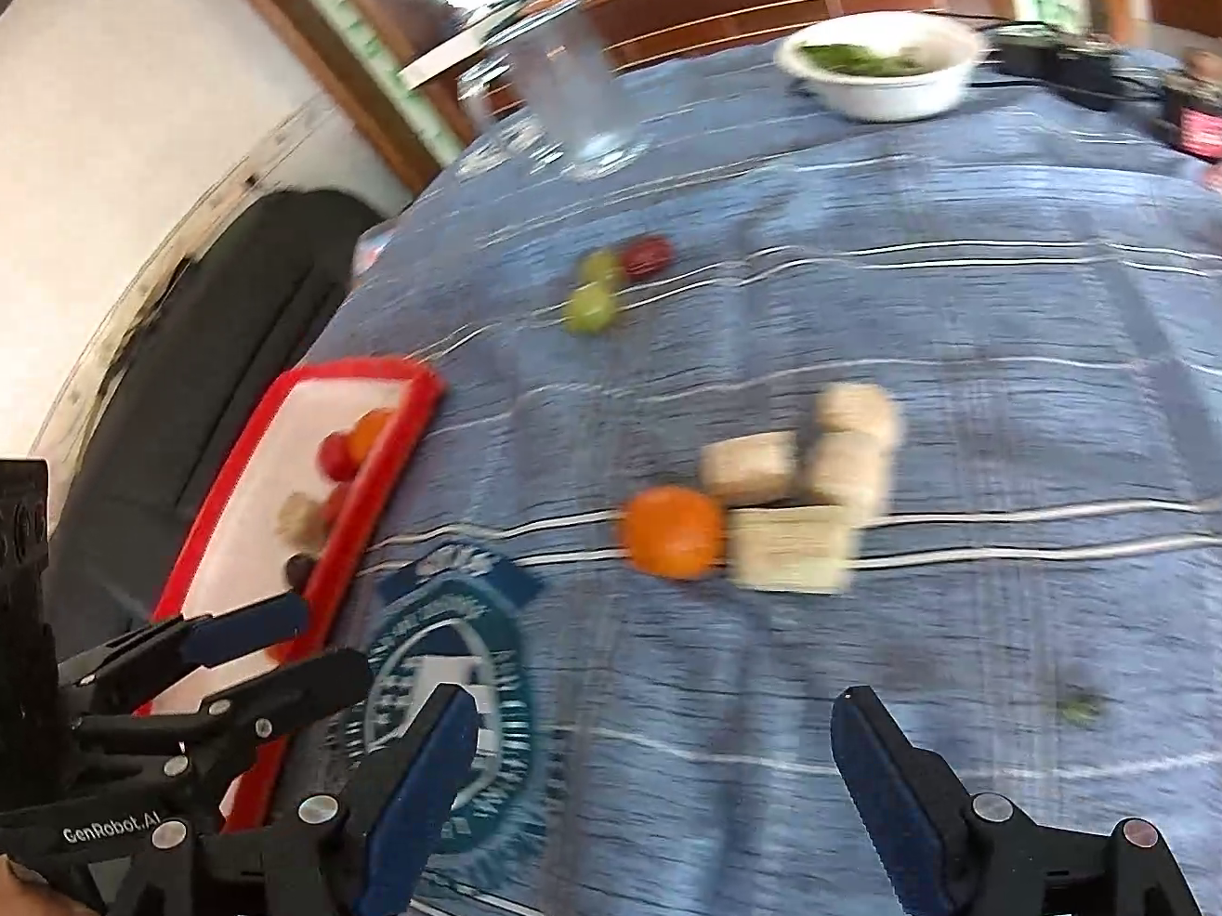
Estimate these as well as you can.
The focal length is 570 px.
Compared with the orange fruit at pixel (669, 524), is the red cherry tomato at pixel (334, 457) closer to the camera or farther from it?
Farther.
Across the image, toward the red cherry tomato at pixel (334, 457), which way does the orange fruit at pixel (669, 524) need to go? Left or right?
Left.
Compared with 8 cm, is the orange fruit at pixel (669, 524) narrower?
Yes.
